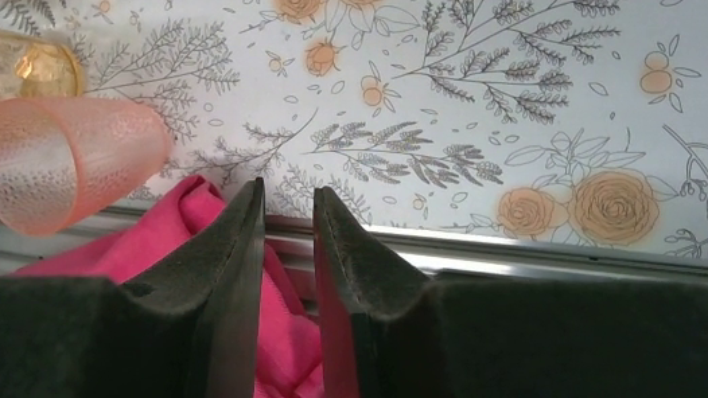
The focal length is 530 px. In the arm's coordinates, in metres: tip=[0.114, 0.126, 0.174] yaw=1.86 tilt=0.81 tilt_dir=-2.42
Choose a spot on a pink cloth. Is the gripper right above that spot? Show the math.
Pink cloth: pixel (290, 393)
Spot straight below the gripper: (410, 125)
Error right in the image ≈ -0.054 m
Error up in the image ≈ -0.154 m
Image right, in the arm's axes = (cos(yaw), sin(yaw)) = (cos(1.86), sin(1.86)) = (-0.285, 0.958)
Image up, in the arm's axes = (-sin(yaw), cos(yaw)) = (-0.958, -0.285)
Move = error right × image right + error up × image up = -0.054 × (-0.285, 0.958) + (-0.154) × (-0.958, -0.285) = (0.163, -0.008) m
Goal = tip + move = (0.114, 0.126) + (0.163, -0.008) = (0.277, 0.118) m
Distance to move = √(0.163² + (-0.008)²) = 0.163 m
Lined up (within 0.02 m)? 0.163 ≥ 0.02, so no
